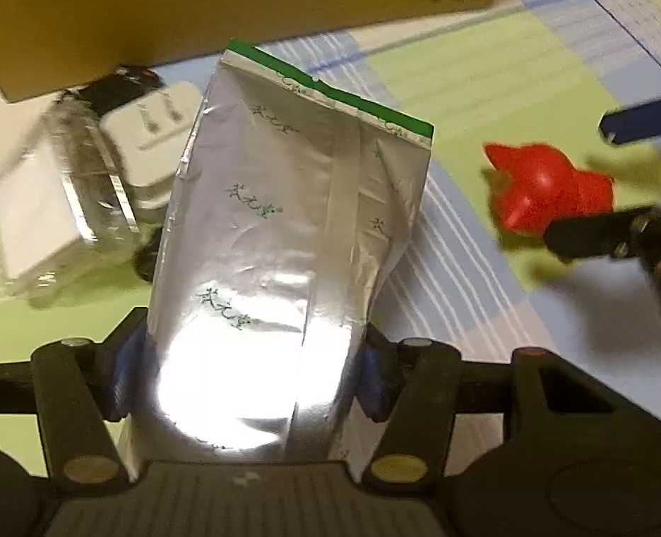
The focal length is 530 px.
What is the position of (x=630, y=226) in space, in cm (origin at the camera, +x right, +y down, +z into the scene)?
(10.6, -1.1, 16.2)

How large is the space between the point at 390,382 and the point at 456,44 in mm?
270

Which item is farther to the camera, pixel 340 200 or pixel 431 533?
pixel 340 200

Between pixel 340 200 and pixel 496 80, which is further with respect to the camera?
pixel 496 80

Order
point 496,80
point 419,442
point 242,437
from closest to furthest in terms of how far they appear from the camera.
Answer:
point 419,442 < point 242,437 < point 496,80

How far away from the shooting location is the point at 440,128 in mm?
282

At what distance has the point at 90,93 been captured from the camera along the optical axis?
0.825 ft

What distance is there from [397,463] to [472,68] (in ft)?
0.944

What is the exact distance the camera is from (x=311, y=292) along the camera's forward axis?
5.15 inches

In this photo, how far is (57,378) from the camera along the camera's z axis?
0.083 meters

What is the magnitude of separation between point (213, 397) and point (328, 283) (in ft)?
0.131

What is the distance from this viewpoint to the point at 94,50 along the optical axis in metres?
0.251

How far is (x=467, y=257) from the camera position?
0.818 feet

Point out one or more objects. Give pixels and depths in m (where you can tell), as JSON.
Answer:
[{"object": "silver foil pouch", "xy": [289, 230], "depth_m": 0.135}, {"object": "checked desk", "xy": [508, 75], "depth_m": 0.302}, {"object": "red cat figurine", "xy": [540, 184], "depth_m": 0.223}, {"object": "white plug adapter", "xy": [148, 138], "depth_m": 0.235}, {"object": "clear packet", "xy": [78, 195]}]

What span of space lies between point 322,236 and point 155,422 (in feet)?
0.206

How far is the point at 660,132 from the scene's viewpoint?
0.709 ft

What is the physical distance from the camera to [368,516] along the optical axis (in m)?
0.058

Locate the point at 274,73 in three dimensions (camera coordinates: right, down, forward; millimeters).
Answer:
(-17, -61, 155)
